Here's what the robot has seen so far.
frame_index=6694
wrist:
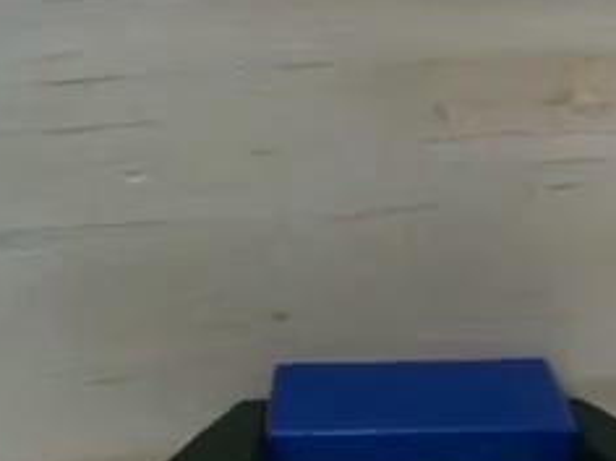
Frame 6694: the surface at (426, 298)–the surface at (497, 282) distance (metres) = 0.008
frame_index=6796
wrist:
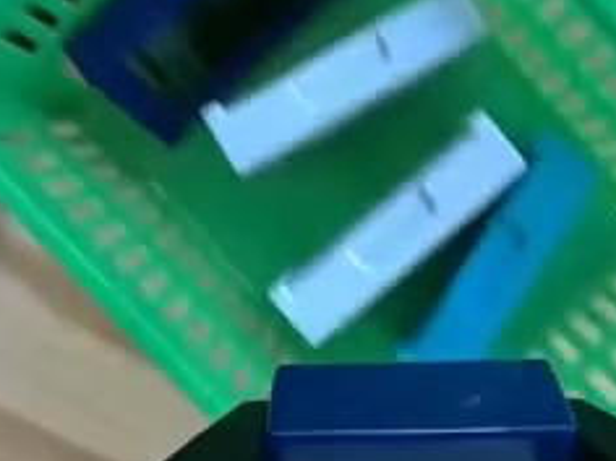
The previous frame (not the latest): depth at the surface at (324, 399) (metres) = 0.095
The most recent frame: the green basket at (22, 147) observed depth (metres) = 0.179
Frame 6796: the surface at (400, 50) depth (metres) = 0.179
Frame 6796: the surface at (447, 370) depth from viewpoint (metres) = 0.100
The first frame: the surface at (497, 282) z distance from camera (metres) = 0.097
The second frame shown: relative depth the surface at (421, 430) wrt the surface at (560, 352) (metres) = -0.116
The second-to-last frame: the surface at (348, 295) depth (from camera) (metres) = 0.099
